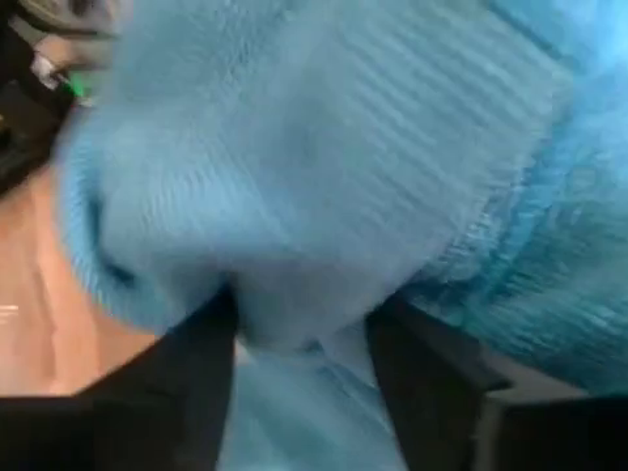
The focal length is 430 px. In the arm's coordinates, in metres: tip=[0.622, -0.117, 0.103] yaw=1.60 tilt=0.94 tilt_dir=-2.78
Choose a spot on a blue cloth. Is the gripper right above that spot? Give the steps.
Blue cloth: pixel (335, 151)
Going straight down, the gripper lands at: (307, 309)
Offset right in the picture ≈ 0.019 m
Offset up in the picture ≈ 0.018 m
Picture right, in the arm's axes = (cos(yaw), sin(yaw)) = (cos(1.60), sin(1.60)) = (-0.029, 1.000)
Picture up, in the arm's axes = (-sin(yaw), cos(yaw)) = (-1.000, -0.029)
Move = offset right * picture right + offset up * picture up = 0.019 * (-0.029, 1.000) + 0.018 * (-1.000, -0.029) = (-0.019, 0.018) m
Target = tip + move = (0.622, -0.117) + (-0.019, 0.018) = (0.603, -0.099) m
Length of the move = sqrt((-0.019)^2 + 0.018^2) = 0.026 m
Lined up (within 0.02 m)? 0.026 >= 0.02, so no
